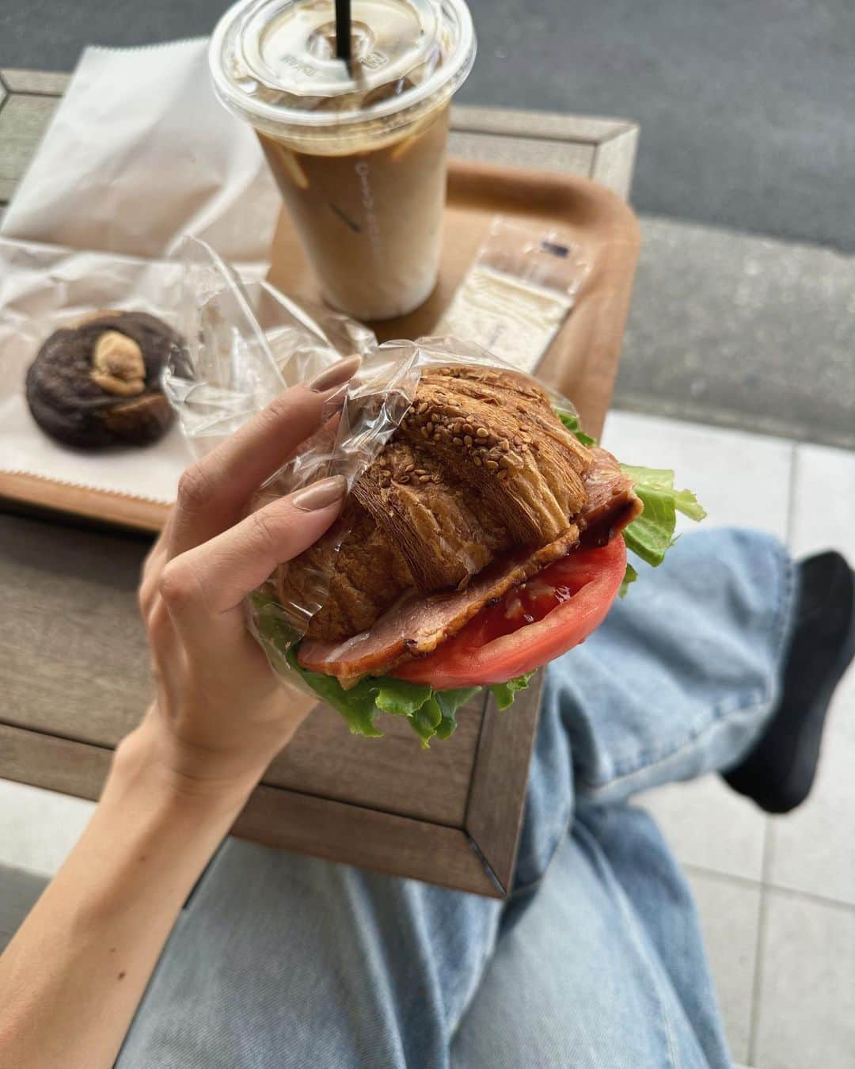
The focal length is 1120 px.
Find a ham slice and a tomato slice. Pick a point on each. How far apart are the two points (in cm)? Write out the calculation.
Ham slice: pixel (493, 583), depth: about 32.9 cm
Tomato slice: pixel (528, 622), depth: about 33.5 cm
Gap in the image plane: about 1.6 cm
Depth gap = 33.5 - 32.9 = 0.6 cm
Total distance = sqrt(gap in the image plane^2 + depth gap^2) = sqrt(1.6^2 + 0.6^2) = 1.7 cm
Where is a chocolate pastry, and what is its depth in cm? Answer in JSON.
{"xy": [104, 379], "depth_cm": 48.9}
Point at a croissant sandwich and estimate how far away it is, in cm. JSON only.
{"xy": [464, 552], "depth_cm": 32.7}
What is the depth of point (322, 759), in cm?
41.9
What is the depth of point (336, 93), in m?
0.397
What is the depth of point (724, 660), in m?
0.512
